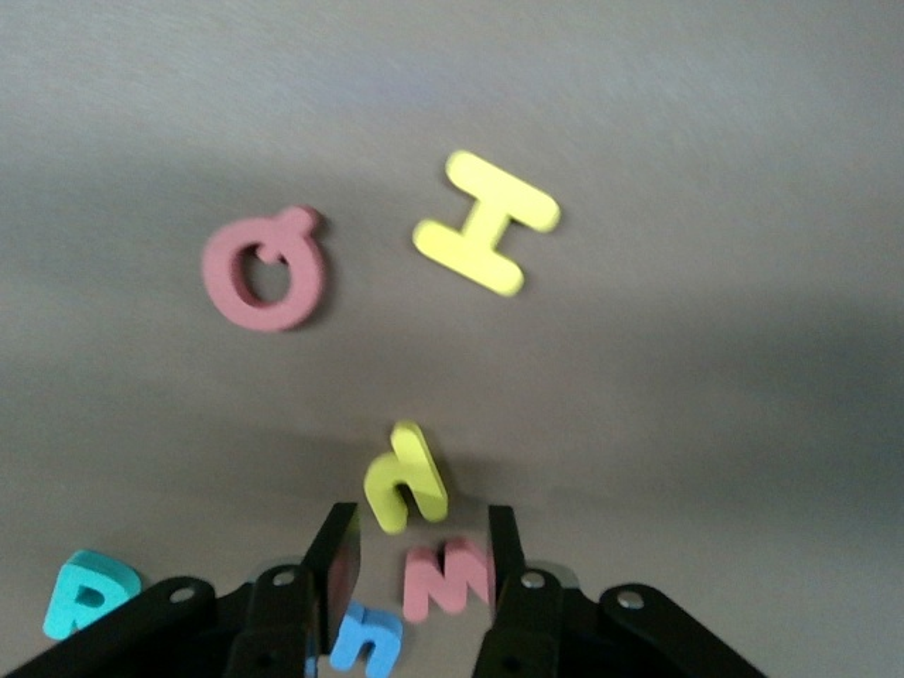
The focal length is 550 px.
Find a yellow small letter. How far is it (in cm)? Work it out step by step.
Pixel: (406, 480)
Edge pixels: (364, 494), (436, 464)
Apparent size = √((436 − 364)² + (494 − 464)²) = 78 px
Actual size ≈ 2.5 cm
Depth = focal length × actual size ÷ apparent size = 550 × 2.5 ÷ 78 = 17.6 cm
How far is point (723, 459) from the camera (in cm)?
17.7
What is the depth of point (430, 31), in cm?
14.1
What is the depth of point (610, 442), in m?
0.176
